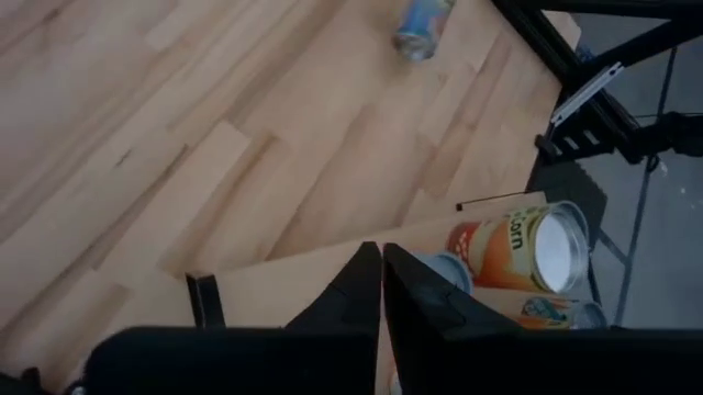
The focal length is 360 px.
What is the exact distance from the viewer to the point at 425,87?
58.3 centimetres

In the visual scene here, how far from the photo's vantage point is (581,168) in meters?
2.249

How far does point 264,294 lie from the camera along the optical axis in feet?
0.895

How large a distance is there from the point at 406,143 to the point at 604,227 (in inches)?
94.25

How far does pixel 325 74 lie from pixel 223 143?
17.7 centimetres

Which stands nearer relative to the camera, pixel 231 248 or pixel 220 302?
pixel 220 302

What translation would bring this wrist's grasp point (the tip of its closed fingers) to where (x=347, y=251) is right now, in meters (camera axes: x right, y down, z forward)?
(-0.015, 0.026, 0.205)

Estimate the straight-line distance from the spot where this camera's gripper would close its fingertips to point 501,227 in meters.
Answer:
0.238

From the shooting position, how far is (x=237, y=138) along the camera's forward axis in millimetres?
429

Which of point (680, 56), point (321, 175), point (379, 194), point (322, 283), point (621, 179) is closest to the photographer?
point (322, 283)

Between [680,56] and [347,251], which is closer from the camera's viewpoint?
[347,251]

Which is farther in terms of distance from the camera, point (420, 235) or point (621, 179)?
point (621, 179)

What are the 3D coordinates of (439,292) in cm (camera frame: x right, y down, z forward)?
(1.8, 1.9, 7.3)

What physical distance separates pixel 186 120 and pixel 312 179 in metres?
0.164

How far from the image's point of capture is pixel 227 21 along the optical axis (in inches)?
17.48

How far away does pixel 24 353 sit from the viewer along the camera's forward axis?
313 mm

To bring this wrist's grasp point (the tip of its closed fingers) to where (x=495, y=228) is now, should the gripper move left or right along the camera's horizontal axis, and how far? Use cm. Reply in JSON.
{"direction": "right", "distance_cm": 11.8}

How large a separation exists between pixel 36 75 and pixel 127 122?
0.282 feet

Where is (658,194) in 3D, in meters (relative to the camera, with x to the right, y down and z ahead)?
(2.367, -0.048, 2.732)

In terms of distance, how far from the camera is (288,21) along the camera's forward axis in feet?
1.587

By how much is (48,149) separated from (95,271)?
0.415ft

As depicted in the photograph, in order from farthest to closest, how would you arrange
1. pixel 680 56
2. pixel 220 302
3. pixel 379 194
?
pixel 680 56 > pixel 379 194 > pixel 220 302

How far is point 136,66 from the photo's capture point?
38.8cm

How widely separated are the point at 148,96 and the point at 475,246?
37.9cm

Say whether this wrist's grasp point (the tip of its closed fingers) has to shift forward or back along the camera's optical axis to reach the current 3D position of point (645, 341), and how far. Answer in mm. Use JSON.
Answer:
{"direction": "back", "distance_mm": 74}

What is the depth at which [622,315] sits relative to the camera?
2278 mm

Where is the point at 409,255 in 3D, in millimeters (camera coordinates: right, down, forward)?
(15, 15, 98)
